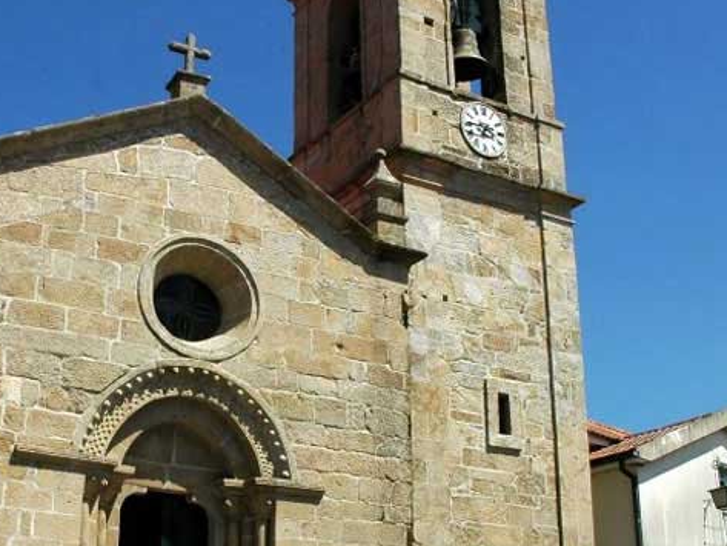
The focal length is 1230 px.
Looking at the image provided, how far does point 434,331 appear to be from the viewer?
16698mm

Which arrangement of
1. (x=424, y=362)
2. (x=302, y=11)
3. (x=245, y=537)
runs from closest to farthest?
1. (x=245, y=537)
2. (x=424, y=362)
3. (x=302, y=11)

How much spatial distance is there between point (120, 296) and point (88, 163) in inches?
60.8

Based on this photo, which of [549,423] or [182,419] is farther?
[549,423]

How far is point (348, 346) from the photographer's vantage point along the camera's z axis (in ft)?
46.5

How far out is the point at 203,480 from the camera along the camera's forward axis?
1301 centimetres

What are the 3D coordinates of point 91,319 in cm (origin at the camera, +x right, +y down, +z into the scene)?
(-281, 47, 1254)

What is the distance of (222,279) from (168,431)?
191 cm

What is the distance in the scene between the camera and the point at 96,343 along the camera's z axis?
41.0ft

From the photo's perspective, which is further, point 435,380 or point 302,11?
point 302,11

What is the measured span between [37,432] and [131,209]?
274 cm

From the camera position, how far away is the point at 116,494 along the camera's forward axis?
487 inches

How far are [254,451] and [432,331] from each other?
14.2 ft

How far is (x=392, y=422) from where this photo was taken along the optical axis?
46.3ft

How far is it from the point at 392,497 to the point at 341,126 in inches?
288

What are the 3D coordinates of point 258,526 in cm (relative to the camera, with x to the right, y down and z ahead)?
(-110, 267, 1288)

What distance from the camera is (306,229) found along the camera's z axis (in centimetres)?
1447

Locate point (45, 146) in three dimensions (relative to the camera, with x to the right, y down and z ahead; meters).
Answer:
(-3.39, -1.35, 12.96)

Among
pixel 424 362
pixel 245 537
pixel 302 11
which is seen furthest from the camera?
pixel 302 11

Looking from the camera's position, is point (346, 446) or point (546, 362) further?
point (546, 362)

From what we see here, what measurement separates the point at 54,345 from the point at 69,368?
0.92 ft

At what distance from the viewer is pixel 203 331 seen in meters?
13.7

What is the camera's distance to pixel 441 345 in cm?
1672
